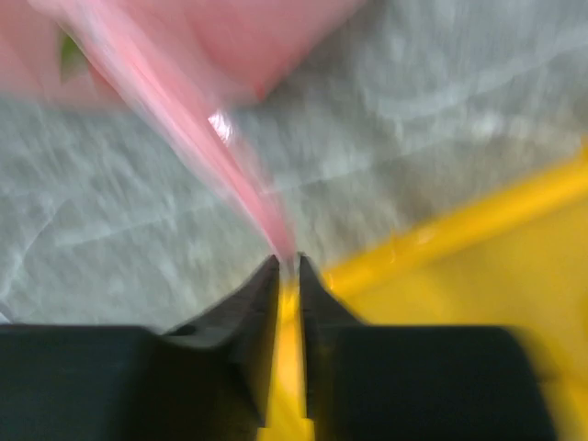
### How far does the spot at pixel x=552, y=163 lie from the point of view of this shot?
The depth is 23.2 centimeters.

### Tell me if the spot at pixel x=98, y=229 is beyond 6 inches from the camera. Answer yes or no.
yes

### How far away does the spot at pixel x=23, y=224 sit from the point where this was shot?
Estimated at 31.4 centimeters.

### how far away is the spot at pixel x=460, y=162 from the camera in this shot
Depth: 24.1 centimeters.

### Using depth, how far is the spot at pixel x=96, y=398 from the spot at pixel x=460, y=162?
Around 25.0 centimeters.

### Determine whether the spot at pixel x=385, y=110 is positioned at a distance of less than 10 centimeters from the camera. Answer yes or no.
no

